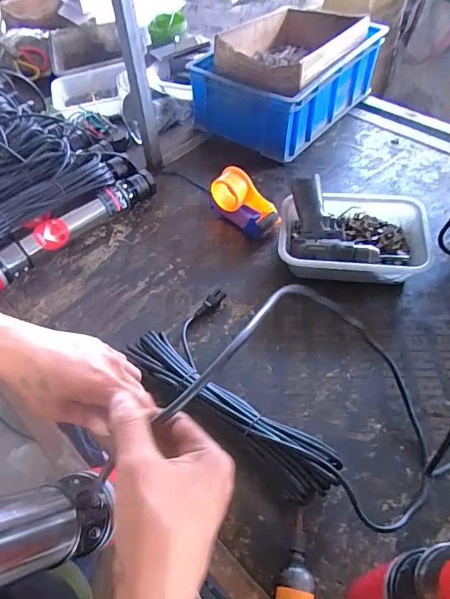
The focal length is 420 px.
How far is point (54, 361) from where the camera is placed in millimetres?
330

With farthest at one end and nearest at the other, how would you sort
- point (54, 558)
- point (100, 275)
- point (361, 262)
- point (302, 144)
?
1. point (302, 144)
2. point (100, 275)
3. point (361, 262)
4. point (54, 558)

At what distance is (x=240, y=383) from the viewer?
2.168ft

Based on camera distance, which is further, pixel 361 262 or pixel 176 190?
pixel 176 190

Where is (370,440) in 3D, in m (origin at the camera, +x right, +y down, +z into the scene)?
(0.201, 0.202, 0.603)

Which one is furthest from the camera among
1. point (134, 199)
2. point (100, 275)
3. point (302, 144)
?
point (302, 144)

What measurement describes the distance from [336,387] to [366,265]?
0.210m

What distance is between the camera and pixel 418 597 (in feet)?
1.037

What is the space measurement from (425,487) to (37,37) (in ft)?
5.070

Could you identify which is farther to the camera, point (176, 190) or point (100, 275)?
point (176, 190)

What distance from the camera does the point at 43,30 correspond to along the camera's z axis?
1310 mm

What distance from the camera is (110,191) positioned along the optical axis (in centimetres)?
87.2

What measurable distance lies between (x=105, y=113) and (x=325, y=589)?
1125mm

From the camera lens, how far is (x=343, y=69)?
1.045 m

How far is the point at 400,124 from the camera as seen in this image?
3.712 feet

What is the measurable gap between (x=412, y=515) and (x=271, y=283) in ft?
1.347

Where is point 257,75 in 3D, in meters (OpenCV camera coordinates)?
(0.063, -0.480, 0.966)

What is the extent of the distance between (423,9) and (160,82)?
150.2cm

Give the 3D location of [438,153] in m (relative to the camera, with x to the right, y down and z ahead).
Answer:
(0.483, -0.330, 1.049)

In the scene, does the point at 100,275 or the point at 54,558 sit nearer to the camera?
the point at 54,558

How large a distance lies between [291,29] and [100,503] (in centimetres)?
126.8

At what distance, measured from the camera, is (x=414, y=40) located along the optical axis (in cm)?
206.1

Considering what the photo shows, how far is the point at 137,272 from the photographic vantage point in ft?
2.675
